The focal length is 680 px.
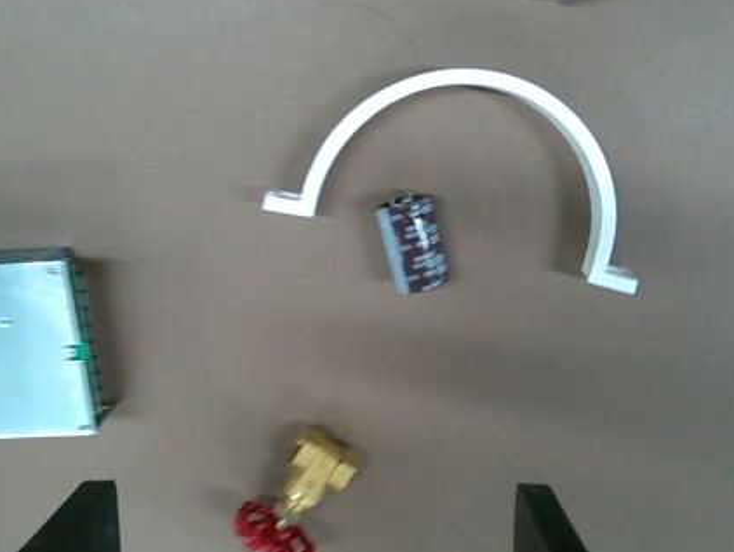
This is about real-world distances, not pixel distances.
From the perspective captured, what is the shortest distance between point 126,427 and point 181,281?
100mm

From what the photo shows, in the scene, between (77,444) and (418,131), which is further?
(77,444)

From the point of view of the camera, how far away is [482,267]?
0.375 m

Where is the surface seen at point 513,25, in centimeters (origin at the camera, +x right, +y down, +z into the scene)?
(7.4, -12.7, 34.0)

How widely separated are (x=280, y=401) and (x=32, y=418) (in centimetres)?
13.6

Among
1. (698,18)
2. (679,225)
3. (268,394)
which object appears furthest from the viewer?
(268,394)

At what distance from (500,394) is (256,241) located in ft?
0.545

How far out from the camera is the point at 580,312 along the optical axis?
0.382 meters

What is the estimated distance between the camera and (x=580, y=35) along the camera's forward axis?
34.1 cm

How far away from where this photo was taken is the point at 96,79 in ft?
1.139

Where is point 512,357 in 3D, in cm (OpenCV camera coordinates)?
(8.3, 4.7, 39.0)

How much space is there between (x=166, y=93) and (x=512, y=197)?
0.192 metres

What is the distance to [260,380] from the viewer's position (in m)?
0.394

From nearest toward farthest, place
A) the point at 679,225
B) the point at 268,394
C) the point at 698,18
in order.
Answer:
the point at 698,18 < the point at 679,225 < the point at 268,394

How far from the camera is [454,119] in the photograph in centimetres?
35.3

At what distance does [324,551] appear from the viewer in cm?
42.6

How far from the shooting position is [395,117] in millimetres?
353

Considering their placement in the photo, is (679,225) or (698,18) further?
(679,225)

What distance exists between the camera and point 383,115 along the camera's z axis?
353 millimetres

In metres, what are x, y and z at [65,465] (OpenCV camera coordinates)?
(-0.185, 0.116, 0.410)

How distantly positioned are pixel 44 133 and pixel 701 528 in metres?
0.451

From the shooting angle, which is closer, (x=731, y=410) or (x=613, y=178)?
(x=613, y=178)
